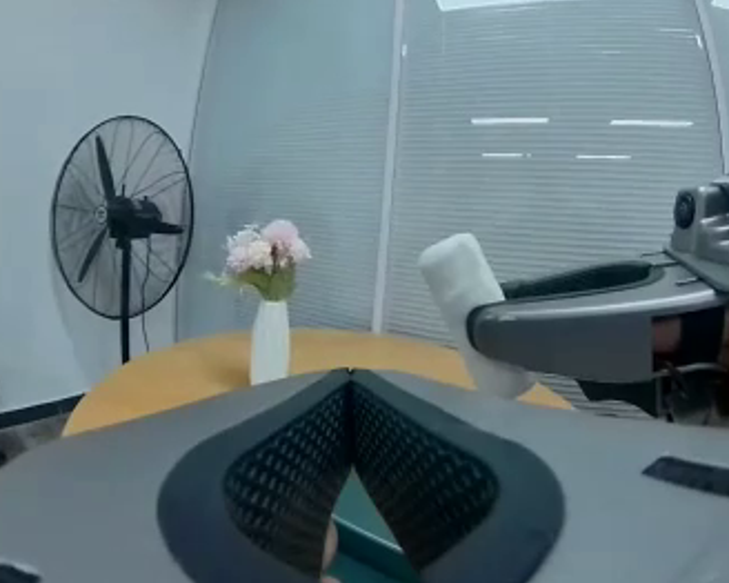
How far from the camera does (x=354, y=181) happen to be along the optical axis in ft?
3.92

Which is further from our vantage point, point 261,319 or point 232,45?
point 232,45

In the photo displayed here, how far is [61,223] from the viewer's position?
3.820ft

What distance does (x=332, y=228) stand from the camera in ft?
4.14

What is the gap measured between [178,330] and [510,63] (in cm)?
197.0

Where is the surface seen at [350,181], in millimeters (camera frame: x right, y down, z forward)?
(-54, -406, 1201)

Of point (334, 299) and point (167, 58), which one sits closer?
point (334, 299)

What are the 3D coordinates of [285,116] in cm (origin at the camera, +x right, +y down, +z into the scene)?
(-34.4, -73.0, 127.2)

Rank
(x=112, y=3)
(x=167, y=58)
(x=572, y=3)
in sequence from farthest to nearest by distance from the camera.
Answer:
1. (x=167, y=58)
2. (x=112, y=3)
3. (x=572, y=3)

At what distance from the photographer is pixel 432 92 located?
102.4 centimetres

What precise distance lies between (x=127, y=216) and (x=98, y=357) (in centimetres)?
96.2

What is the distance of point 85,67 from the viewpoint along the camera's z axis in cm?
108.6

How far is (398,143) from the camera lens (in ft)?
3.62

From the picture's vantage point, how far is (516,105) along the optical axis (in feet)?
3.05

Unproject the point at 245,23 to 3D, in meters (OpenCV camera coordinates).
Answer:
(-0.626, -1.328, 1.290)

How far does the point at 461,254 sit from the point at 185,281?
177.9 centimetres

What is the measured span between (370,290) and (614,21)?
130.2 centimetres

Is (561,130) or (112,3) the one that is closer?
(561,130)

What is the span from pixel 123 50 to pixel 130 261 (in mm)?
1127

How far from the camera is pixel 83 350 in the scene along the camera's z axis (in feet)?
4.95

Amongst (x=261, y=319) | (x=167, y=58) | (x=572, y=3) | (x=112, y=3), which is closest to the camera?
(x=261, y=319)

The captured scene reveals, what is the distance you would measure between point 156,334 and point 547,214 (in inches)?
75.17

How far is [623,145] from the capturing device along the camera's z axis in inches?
32.71
